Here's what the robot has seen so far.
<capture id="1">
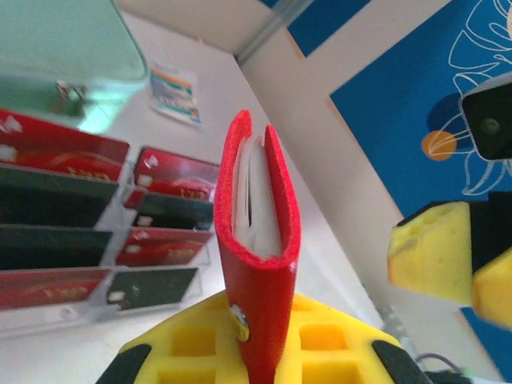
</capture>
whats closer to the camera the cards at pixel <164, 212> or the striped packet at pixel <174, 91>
The cards.
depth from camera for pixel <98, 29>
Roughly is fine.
31cm.
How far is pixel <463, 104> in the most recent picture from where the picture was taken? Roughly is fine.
18cm.
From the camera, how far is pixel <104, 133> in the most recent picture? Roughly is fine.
37cm.
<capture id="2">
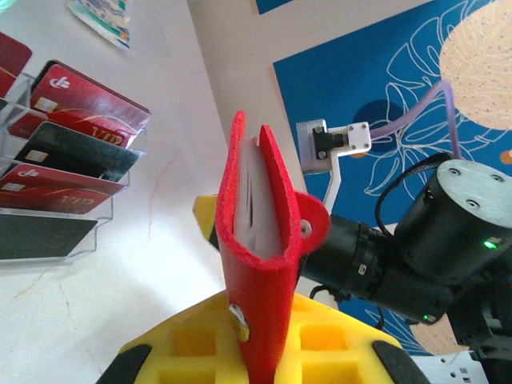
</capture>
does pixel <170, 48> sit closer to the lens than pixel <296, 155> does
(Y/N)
Y.
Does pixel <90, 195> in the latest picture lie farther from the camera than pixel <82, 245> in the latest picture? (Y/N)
N.
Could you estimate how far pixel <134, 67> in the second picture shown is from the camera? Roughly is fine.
44cm.
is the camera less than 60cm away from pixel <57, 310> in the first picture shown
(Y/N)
Y.
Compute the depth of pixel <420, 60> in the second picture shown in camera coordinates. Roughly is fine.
63cm.
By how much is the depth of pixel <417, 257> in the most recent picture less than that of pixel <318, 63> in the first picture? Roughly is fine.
55cm.
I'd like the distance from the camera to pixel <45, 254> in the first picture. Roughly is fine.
21cm.
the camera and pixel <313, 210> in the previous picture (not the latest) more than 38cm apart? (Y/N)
Y.
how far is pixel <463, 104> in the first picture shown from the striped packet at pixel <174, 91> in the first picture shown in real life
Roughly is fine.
43cm.
